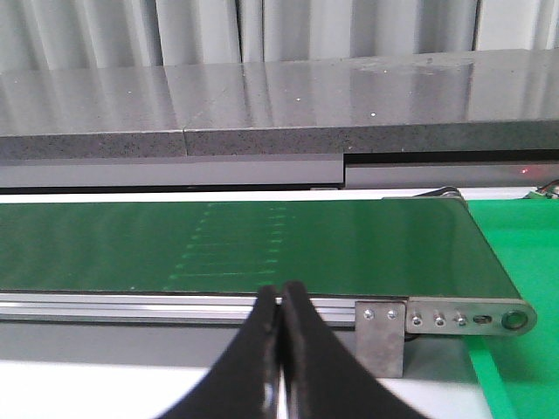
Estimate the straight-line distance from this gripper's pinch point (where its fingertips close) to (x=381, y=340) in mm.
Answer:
214

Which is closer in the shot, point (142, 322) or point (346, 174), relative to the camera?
point (142, 322)

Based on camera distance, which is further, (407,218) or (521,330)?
(407,218)

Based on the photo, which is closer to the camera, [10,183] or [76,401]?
[76,401]

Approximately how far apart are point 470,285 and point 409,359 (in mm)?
81

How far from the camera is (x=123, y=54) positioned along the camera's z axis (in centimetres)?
132.0

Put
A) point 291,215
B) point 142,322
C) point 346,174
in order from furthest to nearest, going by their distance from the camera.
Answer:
1. point 346,174
2. point 291,215
3. point 142,322

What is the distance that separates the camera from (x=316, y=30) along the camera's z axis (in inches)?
46.74

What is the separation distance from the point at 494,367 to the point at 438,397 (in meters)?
0.05

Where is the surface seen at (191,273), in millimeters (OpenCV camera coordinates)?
(-72, 58, 339)

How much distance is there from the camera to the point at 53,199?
26.42 inches

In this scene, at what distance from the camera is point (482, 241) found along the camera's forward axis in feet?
1.15

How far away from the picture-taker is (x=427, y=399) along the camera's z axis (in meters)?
0.30

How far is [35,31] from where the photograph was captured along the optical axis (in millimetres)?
1320

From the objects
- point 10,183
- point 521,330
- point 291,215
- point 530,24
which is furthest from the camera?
point 530,24

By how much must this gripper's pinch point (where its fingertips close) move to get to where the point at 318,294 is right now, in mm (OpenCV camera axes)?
(25, 35, 188)

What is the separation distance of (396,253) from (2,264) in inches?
13.16

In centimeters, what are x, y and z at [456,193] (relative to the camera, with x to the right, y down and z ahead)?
(17.7, -0.7, 43.8)

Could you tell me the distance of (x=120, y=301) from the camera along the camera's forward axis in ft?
1.07

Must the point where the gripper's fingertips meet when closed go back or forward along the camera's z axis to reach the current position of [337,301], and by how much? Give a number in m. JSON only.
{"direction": "forward", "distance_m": 0.185}

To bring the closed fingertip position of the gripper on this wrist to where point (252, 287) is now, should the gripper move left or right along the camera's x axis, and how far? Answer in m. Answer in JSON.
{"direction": "left", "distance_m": 0.023}

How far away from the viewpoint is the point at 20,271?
35.9 centimetres

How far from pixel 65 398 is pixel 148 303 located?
0.10 m

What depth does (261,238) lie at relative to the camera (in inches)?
14.95

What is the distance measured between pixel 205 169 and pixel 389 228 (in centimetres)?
34.3

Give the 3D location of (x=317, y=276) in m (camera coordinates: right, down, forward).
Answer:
(0.026, 0.058, 0.325)

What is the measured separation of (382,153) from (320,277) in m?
0.31
